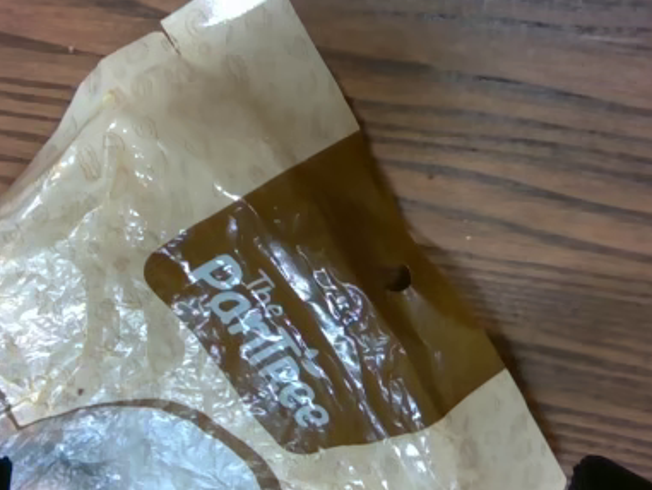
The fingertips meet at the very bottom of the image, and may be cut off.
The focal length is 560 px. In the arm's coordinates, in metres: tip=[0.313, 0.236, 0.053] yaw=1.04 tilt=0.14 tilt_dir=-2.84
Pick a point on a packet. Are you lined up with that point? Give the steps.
Packet: at (189, 331)
Where the gripper would land: (321, 360)
Error right in the image: about -0.033 m
Error up in the image: about 0.006 m
Image right, in the arm's axes = (cos(yaw), sin(yaw)) = (cos(1.04), sin(1.04)) = (0.506, 0.862)
Image up, in the arm's axes = (-sin(yaw), cos(yaw)) = (-0.862, 0.506)
Move = error right * image right + error up * image up = -0.033 * (0.506, 0.862) + 0.006 * (-0.862, 0.506) = (-0.022, -0.025) m
Target = tip + move = (0.313, 0.236) + (-0.022, -0.025) = (0.291, 0.211) m
Distance to move = sqrt((-0.022)^2 + (-0.025)^2) = 0.033 m
Lined up (within 0.02 m)? 0.033 >= 0.02, so no
